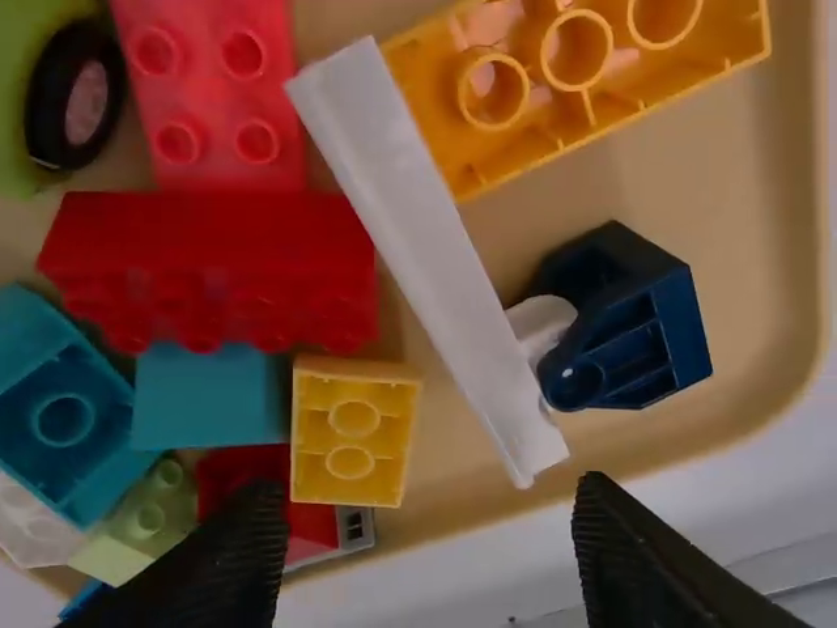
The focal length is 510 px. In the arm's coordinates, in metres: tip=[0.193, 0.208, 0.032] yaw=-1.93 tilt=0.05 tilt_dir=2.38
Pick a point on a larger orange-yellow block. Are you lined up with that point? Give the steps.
Larger orange-yellow block: pixel (564, 84)
Spot straight below the gripper: (434, 388)
Offset right in the image: about 0.026 m
Offset up in the image: about 0.068 m
Image right, in the arm's axes = (cos(yaw), sin(yaw)) = (cos(-1.93), sin(-1.93)) = (-0.352, -0.936)
Image up, in the arm's axes = (-sin(yaw), cos(yaw)) = (0.936, -0.352)
Move = offset right * image right + offset up * image up = 0.026 * (-0.352, -0.936) + 0.068 * (0.936, -0.352) = (0.054, -0.048) m
New position = tip + move = (0.193, 0.208) + (0.054, -0.048) = (0.247, 0.160) m
Length of the move = sqrt(0.054^2 + (-0.048)^2) = 0.072 m
Lined up (within 0.02 m)? 0.072 >= 0.02, so no
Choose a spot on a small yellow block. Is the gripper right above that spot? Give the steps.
Small yellow block: pixel (353, 432)
Spot straight below the gripper: (434, 388)
Offset right in the image: about -0.020 m
Offset up in the image: about -0.012 m
Image right, in the arm's axes = (cos(yaw), sin(yaw)) = (cos(-1.93), sin(-1.93)) = (-0.352, -0.936)
Image up, in the arm's axes = (-sin(yaw), cos(yaw)) = (0.936, -0.352)
Move = offset right * image right + offset up * image up = -0.020 * (-0.352, -0.936) + (-0.012) * (0.936, -0.352) = (-0.004, 0.023) m
New position = tip + move = (0.193, 0.208) + (-0.004, 0.023) = (0.189, 0.231) m
Length of the move = sqrt((-0.004)^2 + 0.023^2) = 0.023 m
Lined up (within 0.02 m)? 0.023 >= 0.02, so no
